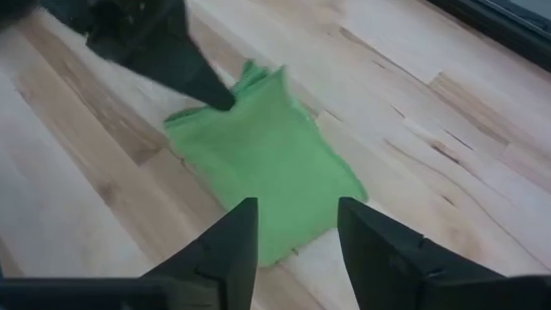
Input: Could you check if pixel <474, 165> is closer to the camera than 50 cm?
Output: yes
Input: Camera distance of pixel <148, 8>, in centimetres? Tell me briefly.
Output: It's roughly 18.8 cm from the lens.
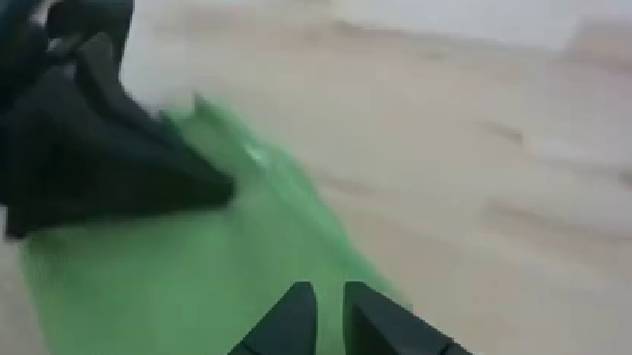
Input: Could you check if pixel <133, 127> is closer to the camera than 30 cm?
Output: yes
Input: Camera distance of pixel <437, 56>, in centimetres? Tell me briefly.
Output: It's roughly 22.8 cm from the lens.
